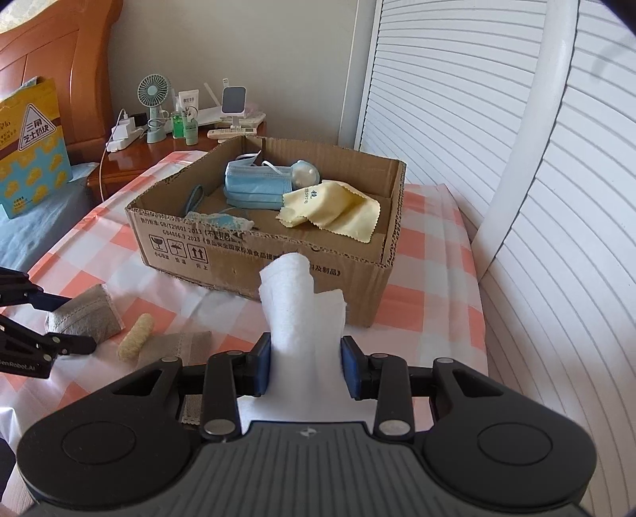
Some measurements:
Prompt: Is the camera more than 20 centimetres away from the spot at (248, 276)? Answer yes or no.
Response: Yes

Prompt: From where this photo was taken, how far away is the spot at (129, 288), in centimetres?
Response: Roughly 27.8 centimetres from the viewpoint.

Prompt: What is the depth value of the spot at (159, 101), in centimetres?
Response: Looks like 67.8 centimetres.

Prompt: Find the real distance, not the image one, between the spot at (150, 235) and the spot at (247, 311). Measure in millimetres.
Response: It comes to 121 millimetres.

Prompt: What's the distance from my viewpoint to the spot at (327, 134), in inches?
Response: The camera is 40.3 inches from the spot at (327, 134).

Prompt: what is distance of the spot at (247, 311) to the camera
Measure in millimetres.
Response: The spot at (247, 311) sits about 270 millimetres away.

